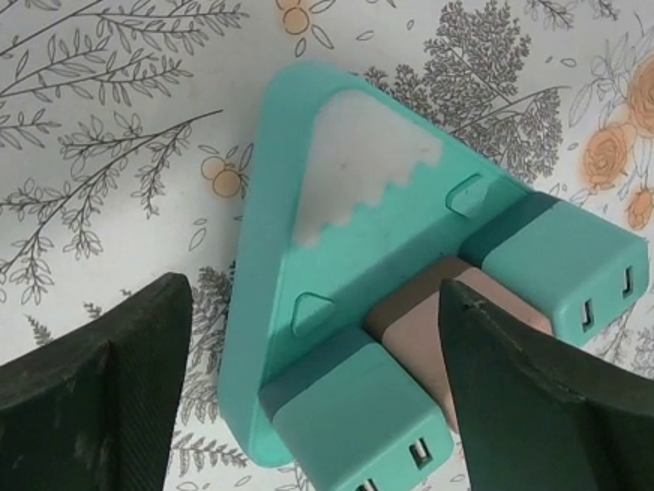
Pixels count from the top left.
What's the depth of the surface at (588, 89) in this frame? 263 millimeters.
So how far is the surface at (24, 30) from the surface at (516, 443)? The distance is about 170 millimeters.
what depth is the surface at (413, 225) at That's 199 millimeters.
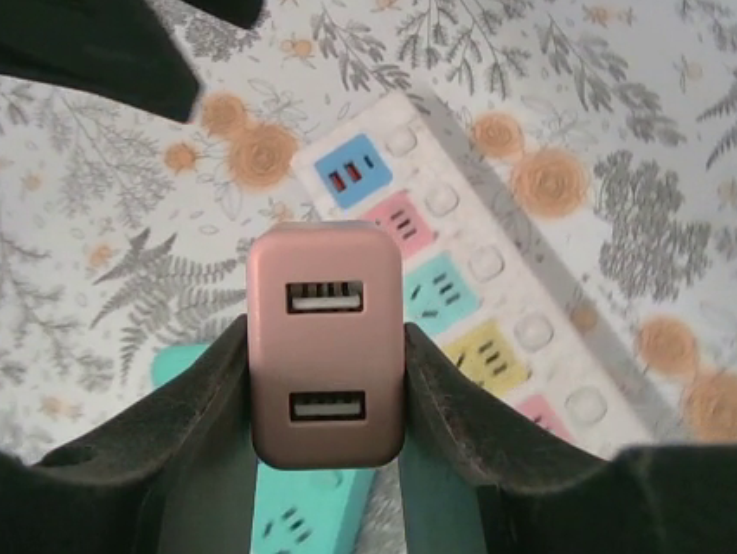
What's the depth of the surface at (232, 217) in this frame? 417 millimeters.
So how far is the surface at (279, 189) from the surface at (495, 354)? The distance is about 167 millimeters.
what depth is the surface at (137, 25) at That's 164 millimeters.
